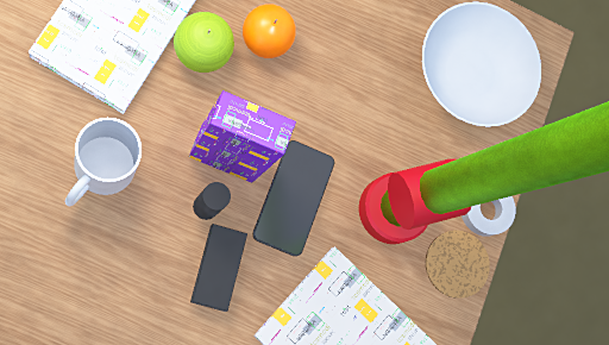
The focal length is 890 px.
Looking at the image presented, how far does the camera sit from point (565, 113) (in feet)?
7.813

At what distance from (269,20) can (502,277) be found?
1325 mm

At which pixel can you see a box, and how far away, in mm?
(242, 137), 968 mm

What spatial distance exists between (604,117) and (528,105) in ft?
1.766

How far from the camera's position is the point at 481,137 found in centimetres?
123.7

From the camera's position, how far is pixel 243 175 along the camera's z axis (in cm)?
111.9

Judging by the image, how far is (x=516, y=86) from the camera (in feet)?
4.094

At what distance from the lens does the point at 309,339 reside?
1.109m

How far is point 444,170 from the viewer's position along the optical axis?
0.965 metres

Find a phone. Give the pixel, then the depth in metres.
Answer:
[294,199], 1.143 metres

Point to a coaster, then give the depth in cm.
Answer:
(457, 264), 118.8 cm

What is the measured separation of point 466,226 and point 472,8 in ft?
0.971

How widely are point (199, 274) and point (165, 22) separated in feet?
1.059

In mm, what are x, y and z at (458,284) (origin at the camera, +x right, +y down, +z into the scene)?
(203, 148, 1183)

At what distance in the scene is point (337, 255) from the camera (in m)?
1.139

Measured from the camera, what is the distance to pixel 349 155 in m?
1.182

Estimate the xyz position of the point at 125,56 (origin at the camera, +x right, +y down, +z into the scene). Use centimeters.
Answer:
(-22.4, -14.5, 111.2)
